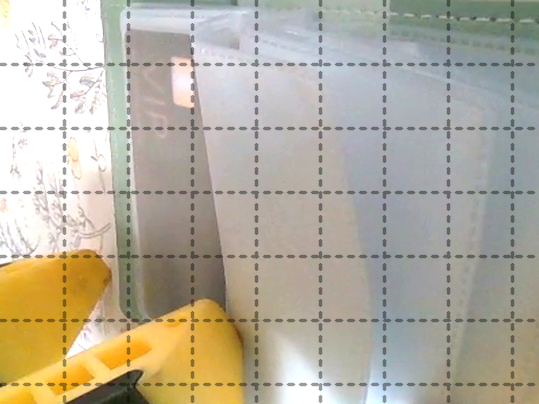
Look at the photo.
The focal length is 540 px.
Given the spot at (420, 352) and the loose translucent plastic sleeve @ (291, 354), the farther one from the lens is the loose translucent plastic sleeve @ (291, 354).
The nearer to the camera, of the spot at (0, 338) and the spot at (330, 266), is the spot at (330, 266).
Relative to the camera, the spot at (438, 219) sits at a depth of 82 millimetres.
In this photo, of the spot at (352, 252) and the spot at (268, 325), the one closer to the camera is the spot at (352, 252).
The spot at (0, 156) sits 324 millimetres from the camera.
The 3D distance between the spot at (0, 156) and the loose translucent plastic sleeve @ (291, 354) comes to 276 millimetres.
